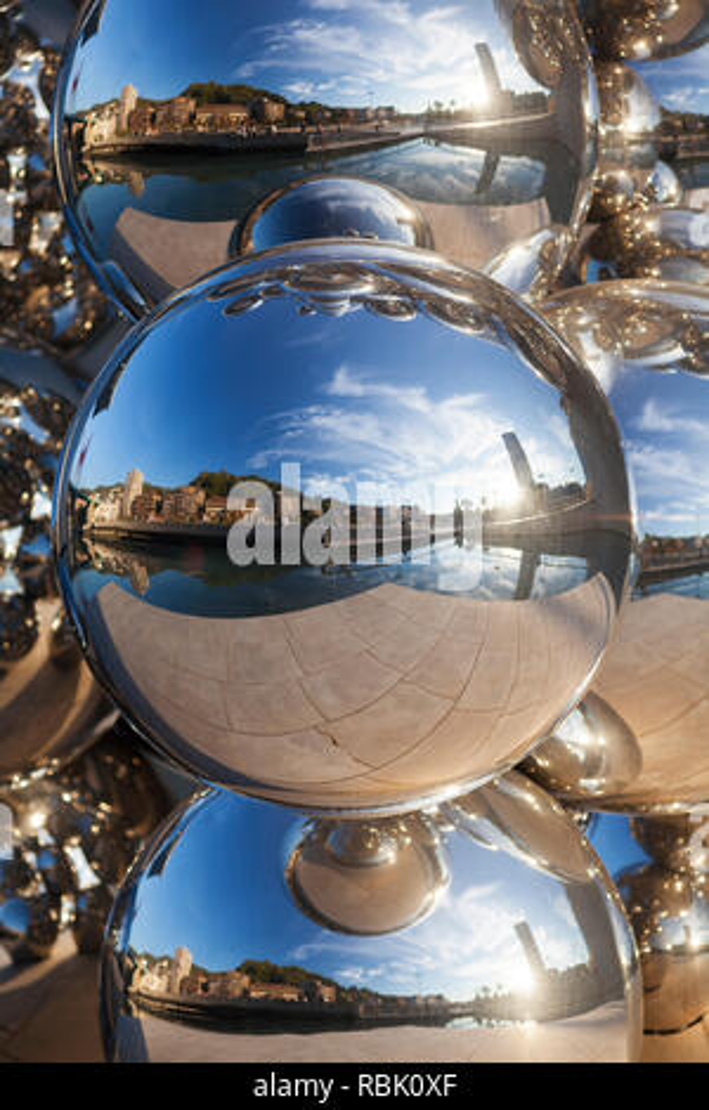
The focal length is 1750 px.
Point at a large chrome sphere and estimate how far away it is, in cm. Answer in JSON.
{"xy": [346, 527], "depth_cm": 292.6}
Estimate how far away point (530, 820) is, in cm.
411.6
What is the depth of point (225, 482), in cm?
295.8
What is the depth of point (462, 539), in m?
2.98
